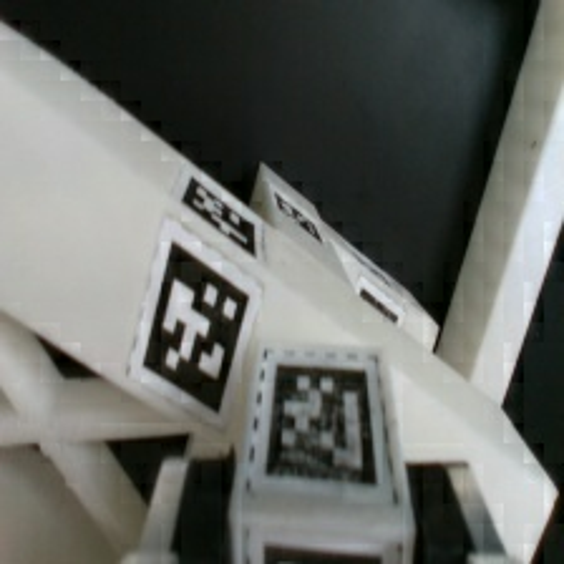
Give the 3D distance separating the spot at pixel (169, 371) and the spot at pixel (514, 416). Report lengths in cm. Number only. 21.4
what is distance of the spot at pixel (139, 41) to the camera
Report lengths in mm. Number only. 176
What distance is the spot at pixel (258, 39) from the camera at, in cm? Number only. 18.2
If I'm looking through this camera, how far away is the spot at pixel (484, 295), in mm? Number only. 195
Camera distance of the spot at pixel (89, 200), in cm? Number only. 9.8
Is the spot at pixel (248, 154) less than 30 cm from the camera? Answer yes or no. Yes.
